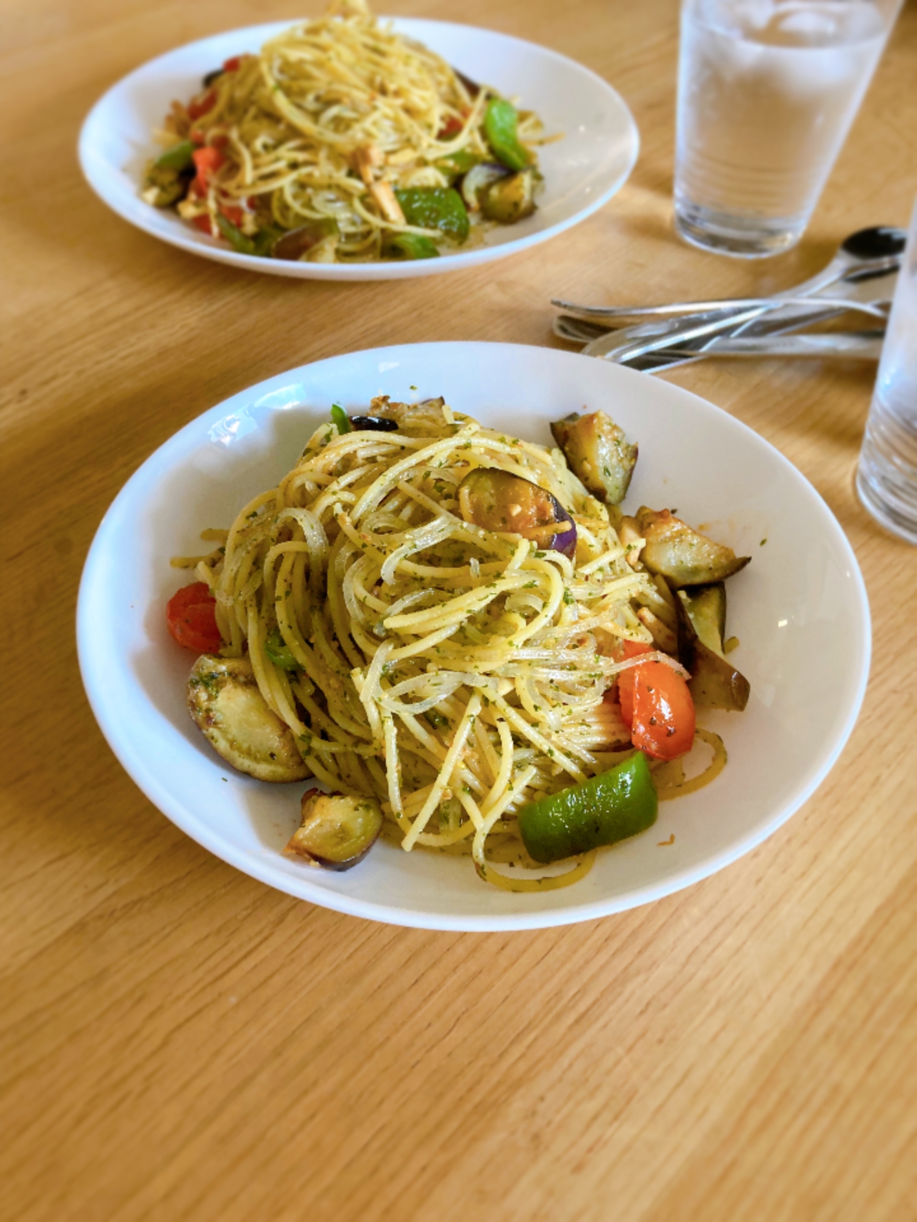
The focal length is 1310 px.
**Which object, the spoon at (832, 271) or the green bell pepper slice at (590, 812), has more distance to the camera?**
spoon

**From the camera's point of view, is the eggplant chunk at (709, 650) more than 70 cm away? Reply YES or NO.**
NO

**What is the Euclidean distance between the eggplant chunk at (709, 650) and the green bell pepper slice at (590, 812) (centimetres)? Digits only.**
7.0

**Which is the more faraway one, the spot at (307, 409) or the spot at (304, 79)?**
spot at (304, 79)

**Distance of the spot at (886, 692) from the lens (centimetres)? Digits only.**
43.0

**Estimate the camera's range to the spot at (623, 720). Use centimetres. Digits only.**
40.5

